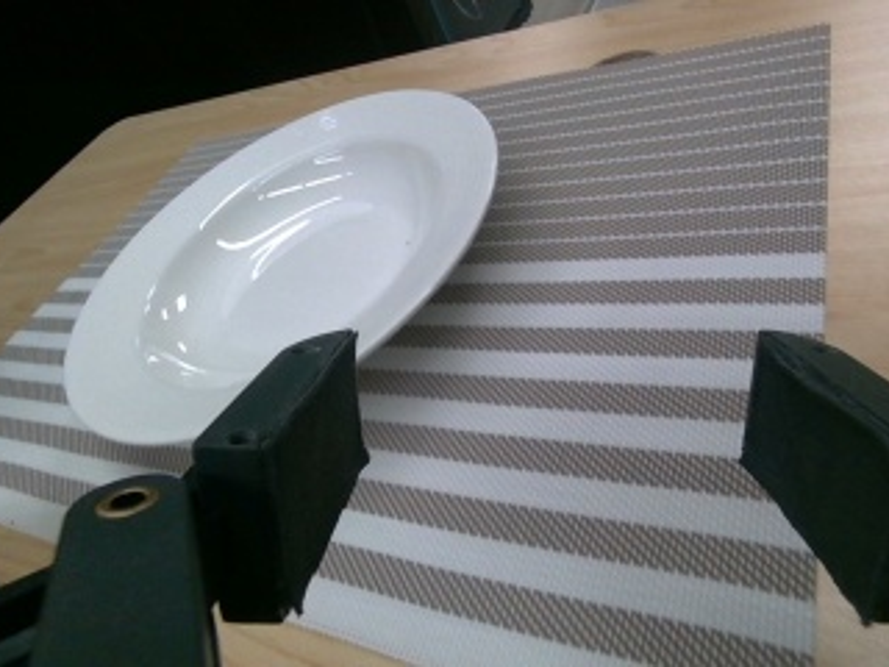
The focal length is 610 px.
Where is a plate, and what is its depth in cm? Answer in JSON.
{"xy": [306, 243], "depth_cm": 31.2}
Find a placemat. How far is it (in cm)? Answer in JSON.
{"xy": [565, 534], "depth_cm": 17.0}
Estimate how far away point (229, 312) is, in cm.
30.4
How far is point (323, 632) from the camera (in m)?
0.18
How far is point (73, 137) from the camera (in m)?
1.15
